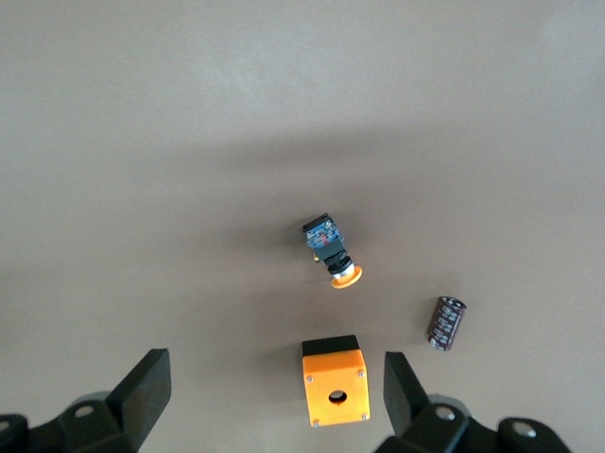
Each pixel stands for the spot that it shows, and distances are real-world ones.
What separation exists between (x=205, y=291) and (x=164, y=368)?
1.008 feet

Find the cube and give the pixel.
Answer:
[335,381]

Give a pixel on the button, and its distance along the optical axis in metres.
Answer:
(331, 249), 0.404 metres

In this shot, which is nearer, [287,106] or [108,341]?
[287,106]

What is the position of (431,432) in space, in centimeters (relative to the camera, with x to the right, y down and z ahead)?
(3.4, 5.5, 9.7)

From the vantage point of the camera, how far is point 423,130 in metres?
0.396

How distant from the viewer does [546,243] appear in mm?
444

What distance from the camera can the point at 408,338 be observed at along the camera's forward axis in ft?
1.571

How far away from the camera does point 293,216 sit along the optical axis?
1.382 feet

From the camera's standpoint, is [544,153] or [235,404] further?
[235,404]

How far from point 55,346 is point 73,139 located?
0.874ft

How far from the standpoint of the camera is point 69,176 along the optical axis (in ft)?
1.297

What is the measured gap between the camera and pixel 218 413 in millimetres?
503

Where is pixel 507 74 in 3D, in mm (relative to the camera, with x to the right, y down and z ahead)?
(213, -162, 382)

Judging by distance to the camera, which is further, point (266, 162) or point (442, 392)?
point (442, 392)

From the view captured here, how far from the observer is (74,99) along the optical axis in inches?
14.63

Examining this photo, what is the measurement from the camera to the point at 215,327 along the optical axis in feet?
1.512

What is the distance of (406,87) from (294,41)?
0.124 m

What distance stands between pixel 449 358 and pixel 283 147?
355 mm
